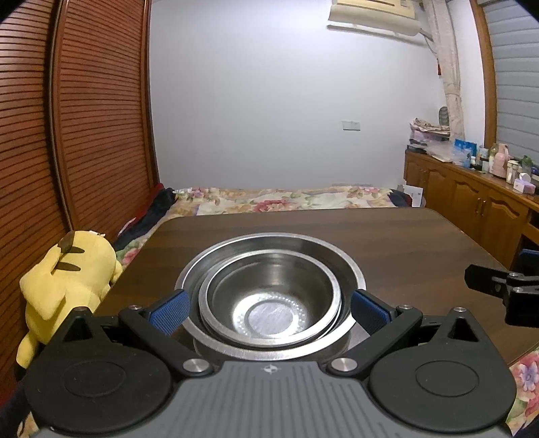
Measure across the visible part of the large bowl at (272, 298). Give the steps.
Real size: about 13.1 cm
Opposite edges: (198, 298), (341, 298)
Size in the image = 341 - 198 = 143 px
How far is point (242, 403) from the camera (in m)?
0.047
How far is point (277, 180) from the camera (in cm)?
233.6
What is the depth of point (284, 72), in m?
1.904
